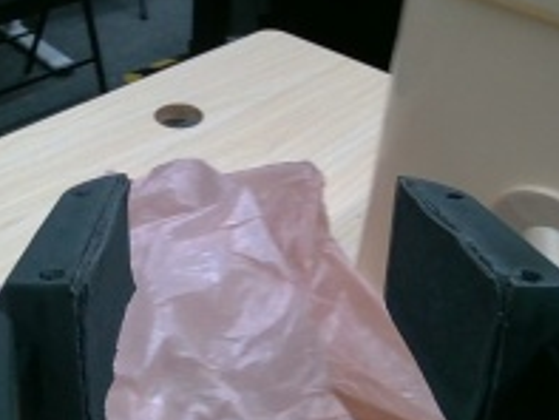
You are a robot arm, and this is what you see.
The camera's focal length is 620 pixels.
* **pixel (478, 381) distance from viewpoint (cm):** 8
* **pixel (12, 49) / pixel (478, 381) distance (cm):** 222
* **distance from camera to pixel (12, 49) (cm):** 201
